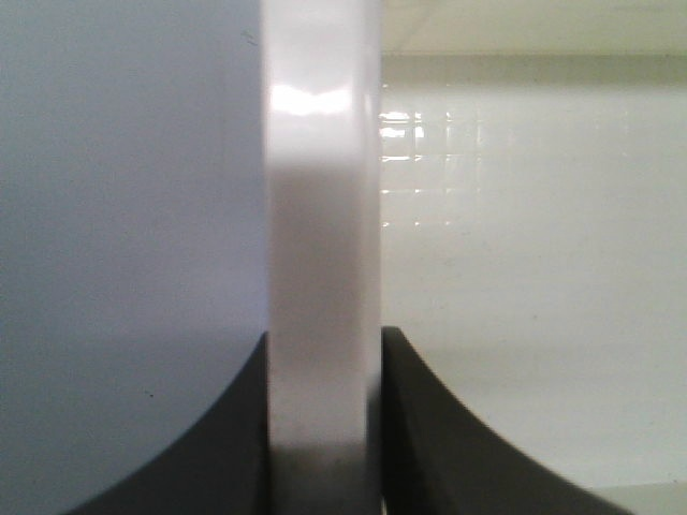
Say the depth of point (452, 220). Somewhere near 28.4 centimeters.
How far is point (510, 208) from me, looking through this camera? Estimated at 28.0 centimeters.
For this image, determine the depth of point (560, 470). It's 30.2 centimeters away.
